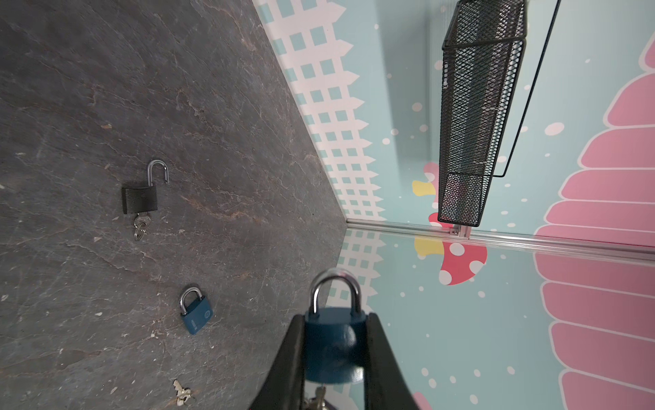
How far does pixel (225, 63) lie from the point of view of this shot?
375mm
which of pixel (343, 56) and pixel (116, 383) does the camera see from farther away
pixel (343, 56)
depth of pixel (96, 145)
238mm
